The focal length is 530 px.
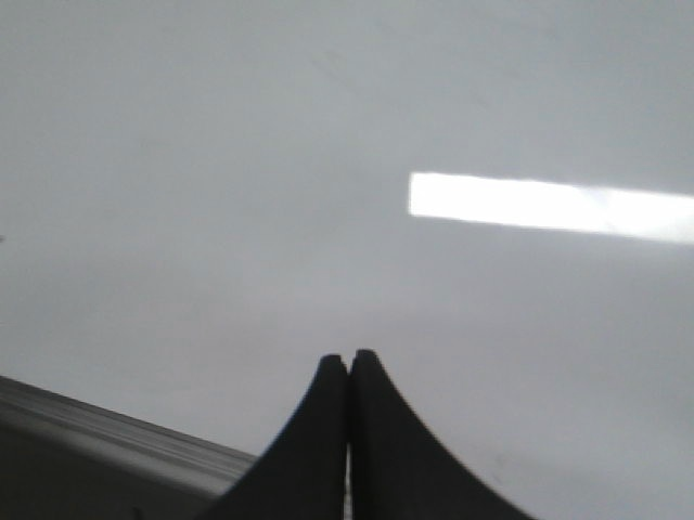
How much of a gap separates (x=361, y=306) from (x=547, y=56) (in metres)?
0.15

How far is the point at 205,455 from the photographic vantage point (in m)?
0.21

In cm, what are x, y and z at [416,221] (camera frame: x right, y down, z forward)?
(3.0, -1.2, 23.9)

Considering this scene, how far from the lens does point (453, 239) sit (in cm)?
23.2

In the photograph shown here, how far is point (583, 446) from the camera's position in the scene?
18.9cm

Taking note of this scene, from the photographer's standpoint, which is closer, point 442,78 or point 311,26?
point 442,78

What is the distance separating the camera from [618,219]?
22.0 centimetres

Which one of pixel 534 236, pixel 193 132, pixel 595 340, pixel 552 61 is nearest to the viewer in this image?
pixel 595 340

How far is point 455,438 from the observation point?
0.20 m

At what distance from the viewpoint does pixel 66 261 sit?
265 millimetres

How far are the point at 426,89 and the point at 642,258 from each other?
4.86 inches

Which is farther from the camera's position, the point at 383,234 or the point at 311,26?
the point at 311,26

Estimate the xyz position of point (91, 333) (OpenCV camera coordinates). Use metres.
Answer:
(-0.120, 0.039, 0.247)

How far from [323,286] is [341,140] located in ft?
0.25

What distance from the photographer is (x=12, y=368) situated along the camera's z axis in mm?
247

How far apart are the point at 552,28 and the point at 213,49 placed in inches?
7.02

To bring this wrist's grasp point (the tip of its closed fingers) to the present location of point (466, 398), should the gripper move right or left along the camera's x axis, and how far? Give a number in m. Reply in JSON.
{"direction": "right", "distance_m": 0.043}

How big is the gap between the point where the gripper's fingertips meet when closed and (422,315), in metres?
0.11

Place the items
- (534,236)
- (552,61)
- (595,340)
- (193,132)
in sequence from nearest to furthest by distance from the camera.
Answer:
(595,340) < (534,236) < (552,61) < (193,132)

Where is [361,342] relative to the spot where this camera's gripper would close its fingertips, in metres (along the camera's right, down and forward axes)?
(0.004, 0.007, 0.103)

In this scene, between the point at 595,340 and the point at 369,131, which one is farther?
the point at 369,131

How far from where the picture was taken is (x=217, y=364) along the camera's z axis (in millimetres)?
229

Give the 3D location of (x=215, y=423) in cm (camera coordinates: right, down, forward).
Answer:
(-5.5, 7.1, 21.7)

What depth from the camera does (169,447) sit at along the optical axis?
0.21m

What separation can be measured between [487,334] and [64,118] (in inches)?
10.08

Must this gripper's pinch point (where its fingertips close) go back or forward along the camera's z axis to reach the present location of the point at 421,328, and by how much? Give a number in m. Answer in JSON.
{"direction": "forward", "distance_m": 0.101}

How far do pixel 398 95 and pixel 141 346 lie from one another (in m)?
0.17
